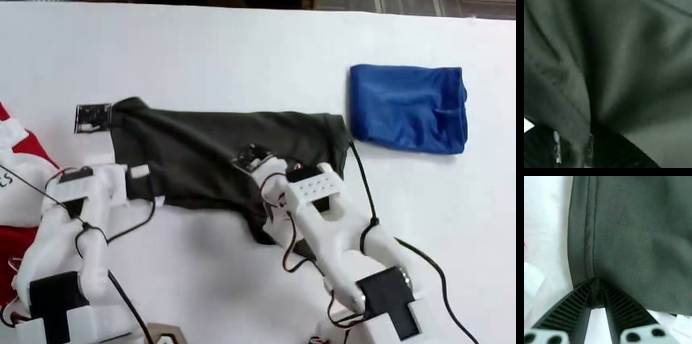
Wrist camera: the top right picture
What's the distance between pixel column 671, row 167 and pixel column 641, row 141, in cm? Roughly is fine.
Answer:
2 cm
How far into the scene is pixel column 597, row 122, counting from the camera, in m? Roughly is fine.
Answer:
0.13 m from the camera.
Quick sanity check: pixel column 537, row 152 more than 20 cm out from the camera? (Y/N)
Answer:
N
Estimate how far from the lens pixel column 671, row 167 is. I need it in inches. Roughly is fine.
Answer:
6 in from the camera.
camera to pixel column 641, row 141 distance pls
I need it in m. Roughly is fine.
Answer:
About 0.14 m from the camera.
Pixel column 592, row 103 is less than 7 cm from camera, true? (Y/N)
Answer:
N
